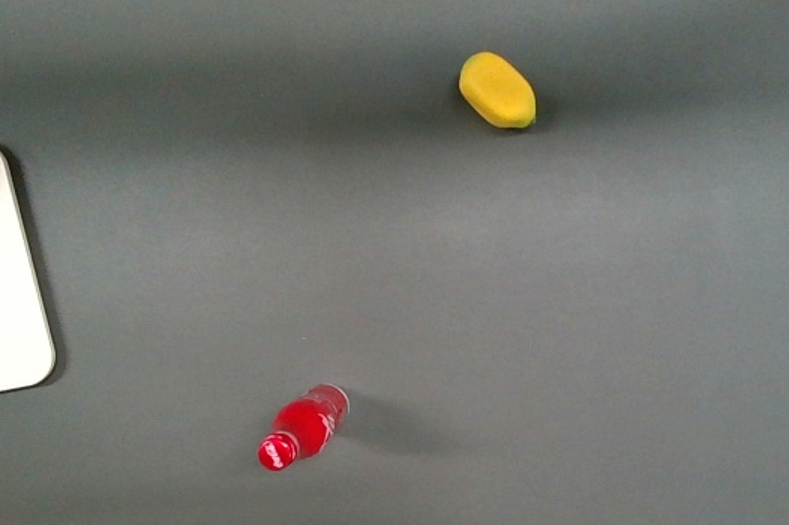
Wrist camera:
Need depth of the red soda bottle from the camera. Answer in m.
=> 0.495
